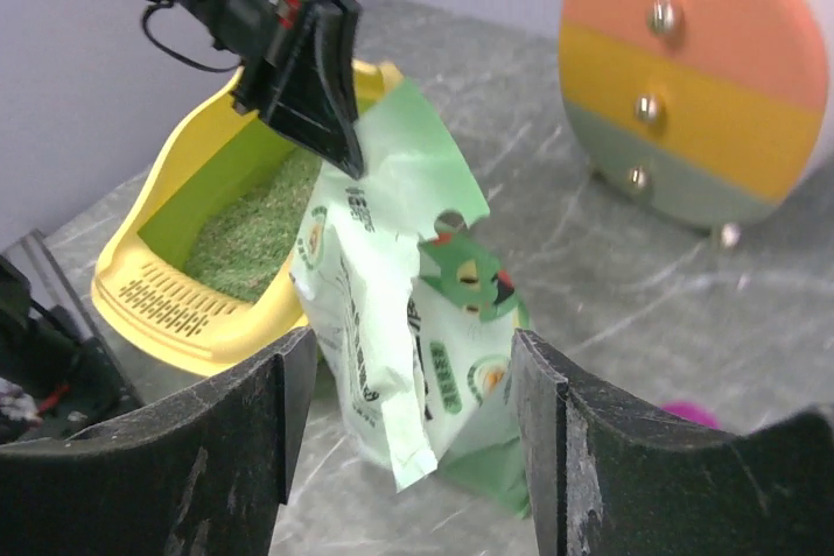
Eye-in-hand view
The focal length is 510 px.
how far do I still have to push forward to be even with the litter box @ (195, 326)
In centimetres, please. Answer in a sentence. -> The fingertips would draw level with the litter box @ (195, 326) after a forward move of 16.4 cm.
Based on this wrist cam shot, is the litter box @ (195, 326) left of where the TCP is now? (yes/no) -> yes
